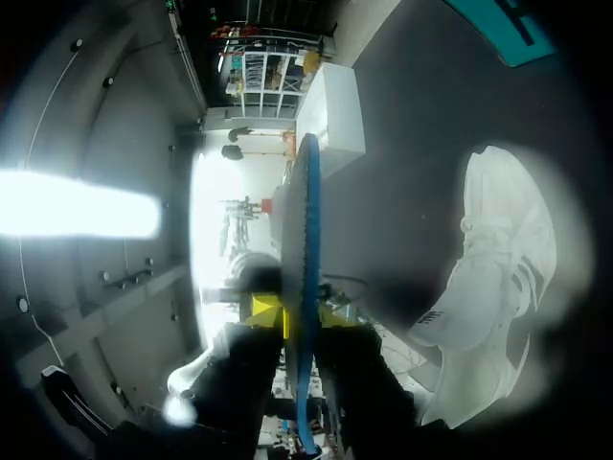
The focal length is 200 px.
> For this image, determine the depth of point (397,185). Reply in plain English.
Looking through the camera, point (397,185) is about 34.5 centimetres away.
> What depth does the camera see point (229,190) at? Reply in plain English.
The z-distance from the camera to point (229,190) is 450.1 centimetres.
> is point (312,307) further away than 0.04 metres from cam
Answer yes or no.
yes
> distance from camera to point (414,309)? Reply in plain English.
In camera coordinates, point (414,309) has a depth of 29.4 centimetres.
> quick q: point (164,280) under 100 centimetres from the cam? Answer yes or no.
no
